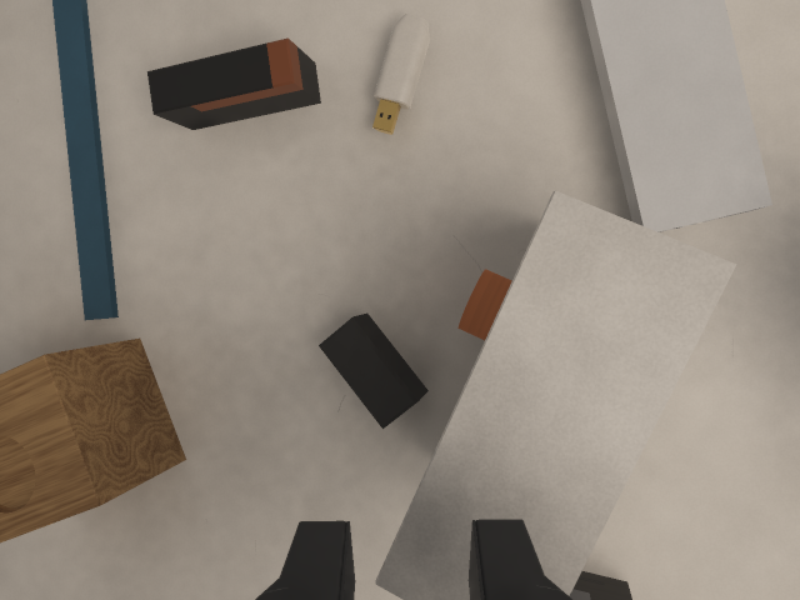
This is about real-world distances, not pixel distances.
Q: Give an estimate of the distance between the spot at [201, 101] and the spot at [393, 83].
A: 8 cm.
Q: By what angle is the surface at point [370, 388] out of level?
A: 0 degrees.
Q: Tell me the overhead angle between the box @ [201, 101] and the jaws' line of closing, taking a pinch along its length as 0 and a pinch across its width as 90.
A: 7 degrees.
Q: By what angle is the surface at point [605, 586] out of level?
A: 90 degrees.
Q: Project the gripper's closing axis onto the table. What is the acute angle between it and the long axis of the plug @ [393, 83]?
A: 72 degrees.
